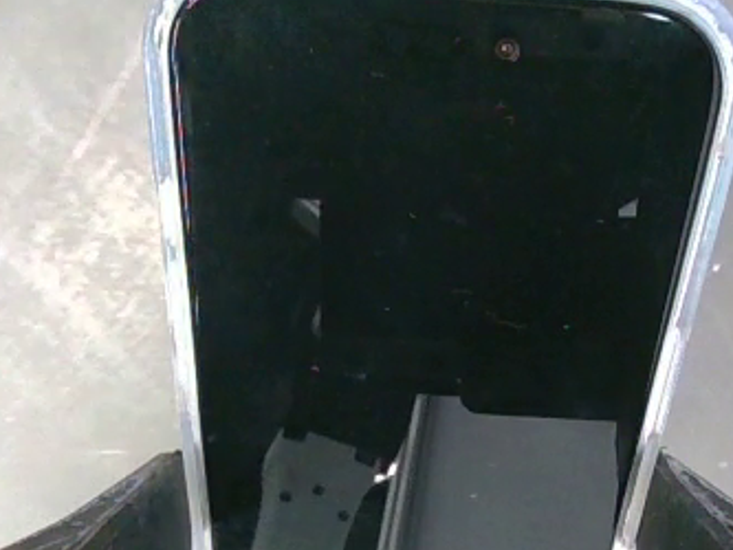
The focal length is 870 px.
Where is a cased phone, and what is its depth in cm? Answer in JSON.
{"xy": [445, 166], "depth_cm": 11.2}
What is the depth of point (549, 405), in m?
0.130
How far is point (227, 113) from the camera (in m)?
0.110
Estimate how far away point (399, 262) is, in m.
0.120
